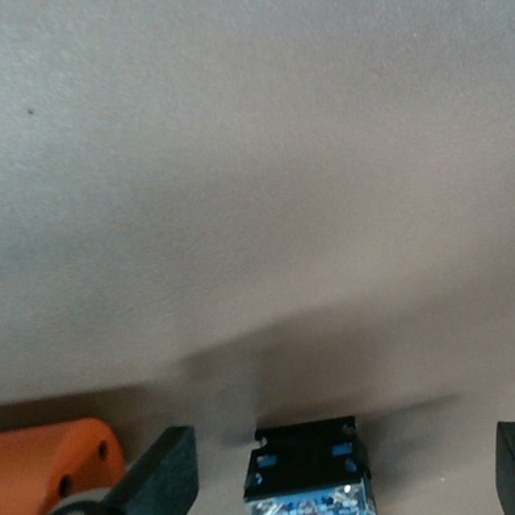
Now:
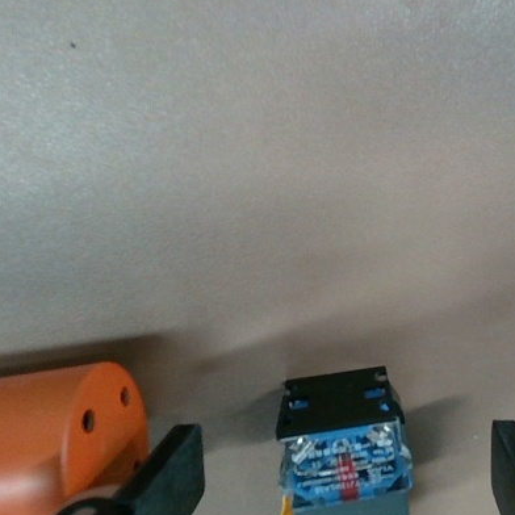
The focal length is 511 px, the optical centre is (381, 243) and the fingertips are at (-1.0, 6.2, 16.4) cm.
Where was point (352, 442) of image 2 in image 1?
[318, 503]
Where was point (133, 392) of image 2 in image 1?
[112, 442]
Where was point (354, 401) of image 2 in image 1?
[321, 459]
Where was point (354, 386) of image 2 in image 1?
[322, 441]
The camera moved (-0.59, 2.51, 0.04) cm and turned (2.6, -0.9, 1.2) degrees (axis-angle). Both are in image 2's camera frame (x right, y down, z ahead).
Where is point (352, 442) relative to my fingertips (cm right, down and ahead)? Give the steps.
In image 1: (318, 503)
Lens distortion: small
Corrected for the turn = (318, 503) rotated by (-2.6, 0.9, -1.2) degrees = (331, 534)
Shift in y = 534 - 442 = 92 px
Pixels from centre = 534 - 243 = 291 px
Depth = (focal length * move down - pixels from centre * move ahead) / shift = (511 * 2.51 - 291 * 0.04) / 92 = (1282.61 - 11.64) / 92 = 1270.97 / 92 = 13.8 cm
Right of the camera = (x - centre x) * depth / focal length = (352 - 381) * 13.8 / 511 = -0.8 cm
Down from the camera = (y - centre y) * depth / focal length = (442 - 243) * 13.8 / 511 = 5.4 cm
Offset = (right, down, depth) - fingertips = (-0.8, 5.4, 13.8) - (-1.0, 6.2, 16.4) = (0.2, -0.8, -2.6) cm
Between the fingers? maybe
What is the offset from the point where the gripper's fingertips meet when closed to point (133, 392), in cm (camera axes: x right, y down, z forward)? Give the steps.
In image 1: (112, 442)
Lens distortion: small
Corrected for the turn = (112, 442) rotated by (-2.6, 0.9, -1.2) degrees = (122, 473)
Shift in y = 473 - 392 = 81 px
Pixels from centre = 473 - 243 = 230 px
Depth = (focal length * move down - pixels from centre * move ahead) / shift = (511 * 2.51 - 230 * 0.04) / 81 = (1282.61 - 9.2) / 81 = 1273.41 / 81 = 15.7 cm
Right of the camera = (x - centre x) * depth / focal length = (133 - 381) * 15.7 / 511 = -7.6 cm
Down from the camera = (y - centre y) * depth / focal length = (392 - 243) * 15.7 / 511 = 4.6 cm
Offset = (right, down, depth) - fingertips = (-7.6, 4.6, 15.7) - (-1.0, 6.2, 16.4) = (-6.6, -1.6, -0.7) cm
Between the fingers? no
